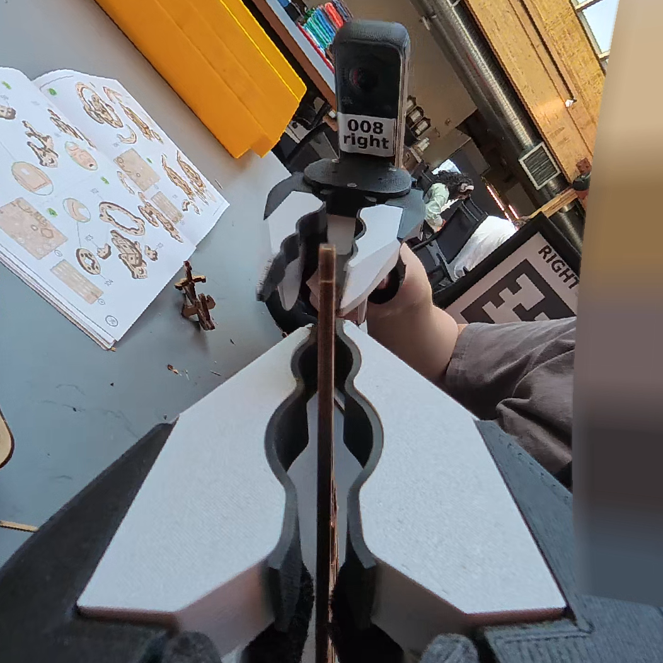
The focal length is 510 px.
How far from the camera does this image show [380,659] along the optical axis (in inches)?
8.10

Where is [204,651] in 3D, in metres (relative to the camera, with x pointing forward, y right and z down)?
(0.057, -0.015, 0.038)

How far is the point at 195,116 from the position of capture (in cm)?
60.2

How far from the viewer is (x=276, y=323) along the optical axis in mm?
437

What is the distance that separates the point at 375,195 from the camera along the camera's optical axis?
0.33 meters

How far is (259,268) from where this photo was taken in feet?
1.58

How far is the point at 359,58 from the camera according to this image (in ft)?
1.04

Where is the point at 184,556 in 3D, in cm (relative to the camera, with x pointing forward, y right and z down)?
(6.9, -2.1, 3.2)

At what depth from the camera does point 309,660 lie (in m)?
0.19

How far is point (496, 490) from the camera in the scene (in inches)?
3.12

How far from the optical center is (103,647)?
0.189 feet
